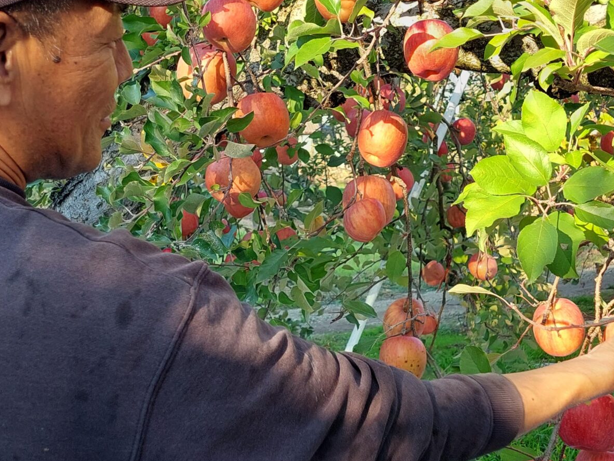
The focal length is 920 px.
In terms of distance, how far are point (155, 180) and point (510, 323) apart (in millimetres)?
1705

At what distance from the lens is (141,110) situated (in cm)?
156

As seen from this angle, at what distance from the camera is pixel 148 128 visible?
1.45 meters

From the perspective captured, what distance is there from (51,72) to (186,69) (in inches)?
26.9

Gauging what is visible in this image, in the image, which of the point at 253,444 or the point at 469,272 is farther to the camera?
the point at 469,272

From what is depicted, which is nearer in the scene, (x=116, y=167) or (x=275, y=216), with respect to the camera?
(x=275, y=216)

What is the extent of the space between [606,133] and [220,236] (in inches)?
38.5

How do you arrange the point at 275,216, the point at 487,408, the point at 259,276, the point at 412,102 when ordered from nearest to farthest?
the point at 487,408
the point at 259,276
the point at 275,216
the point at 412,102

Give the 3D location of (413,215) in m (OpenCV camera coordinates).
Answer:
(0.25, -0.04, 2.15)

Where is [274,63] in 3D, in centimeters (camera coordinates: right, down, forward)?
(-7, -37, 201)

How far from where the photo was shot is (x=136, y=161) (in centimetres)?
222

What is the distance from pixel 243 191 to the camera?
1574 millimetres

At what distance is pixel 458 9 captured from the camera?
1.73 metres

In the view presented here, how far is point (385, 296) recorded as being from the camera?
8429 millimetres

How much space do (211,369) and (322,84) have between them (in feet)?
4.50

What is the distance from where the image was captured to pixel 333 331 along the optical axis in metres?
7.20

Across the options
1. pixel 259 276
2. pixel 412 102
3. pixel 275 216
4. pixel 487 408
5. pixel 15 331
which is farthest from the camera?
pixel 412 102

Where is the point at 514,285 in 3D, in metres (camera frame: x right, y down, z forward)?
(0.70, 0.19, 3.11)

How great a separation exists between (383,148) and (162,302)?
895 mm

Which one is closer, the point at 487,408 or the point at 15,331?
the point at 15,331

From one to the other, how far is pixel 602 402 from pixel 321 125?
4.92 ft

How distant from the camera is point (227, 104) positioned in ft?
5.24

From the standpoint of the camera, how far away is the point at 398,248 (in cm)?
186
